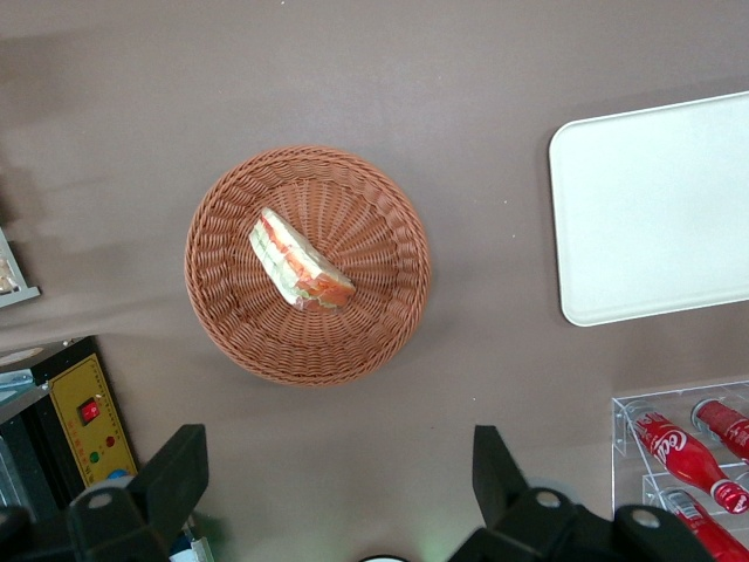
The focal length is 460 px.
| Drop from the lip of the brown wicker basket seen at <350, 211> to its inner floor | 45 mm |
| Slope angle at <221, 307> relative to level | 58° |
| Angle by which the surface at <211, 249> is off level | 54° |
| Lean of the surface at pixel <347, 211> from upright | 88° |
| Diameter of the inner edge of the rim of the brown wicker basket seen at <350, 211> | 274 mm |
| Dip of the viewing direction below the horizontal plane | 78° |
